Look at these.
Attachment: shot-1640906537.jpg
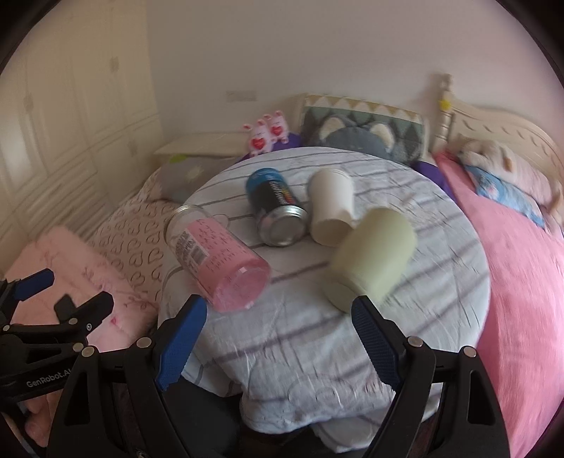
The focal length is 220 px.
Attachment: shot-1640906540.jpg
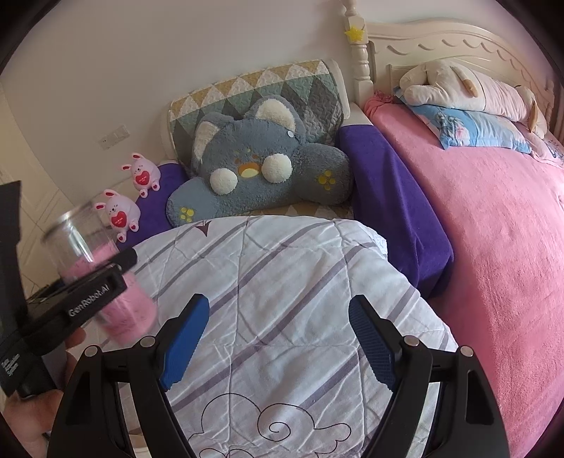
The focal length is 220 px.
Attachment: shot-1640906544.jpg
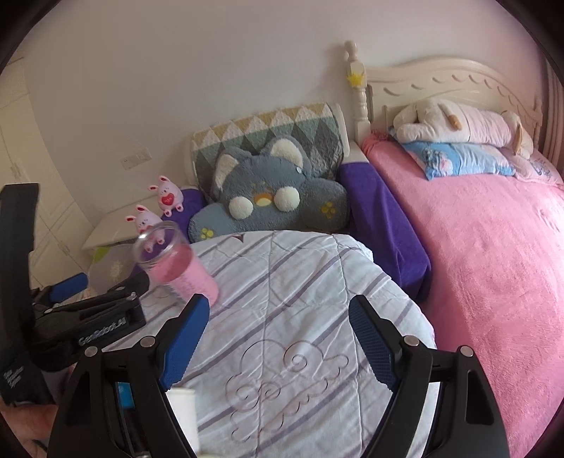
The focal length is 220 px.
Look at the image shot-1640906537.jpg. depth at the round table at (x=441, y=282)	8.5 inches
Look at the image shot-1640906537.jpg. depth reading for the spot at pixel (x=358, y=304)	4.2 inches
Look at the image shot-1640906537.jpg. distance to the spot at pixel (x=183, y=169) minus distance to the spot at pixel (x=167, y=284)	34.5 inches
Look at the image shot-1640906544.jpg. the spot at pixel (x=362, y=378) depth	7.4 inches
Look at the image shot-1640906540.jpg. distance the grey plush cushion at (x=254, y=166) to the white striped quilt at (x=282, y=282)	20.7 inches
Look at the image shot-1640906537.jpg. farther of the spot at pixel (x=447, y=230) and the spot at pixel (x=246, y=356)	the spot at pixel (x=447, y=230)
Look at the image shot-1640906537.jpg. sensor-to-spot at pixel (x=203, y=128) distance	61.4 inches
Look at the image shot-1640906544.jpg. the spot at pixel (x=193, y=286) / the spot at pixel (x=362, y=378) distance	9.1 inches
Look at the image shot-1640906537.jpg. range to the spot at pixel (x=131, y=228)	40.0 inches
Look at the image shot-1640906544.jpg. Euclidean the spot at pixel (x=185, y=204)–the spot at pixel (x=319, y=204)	21.3 inches
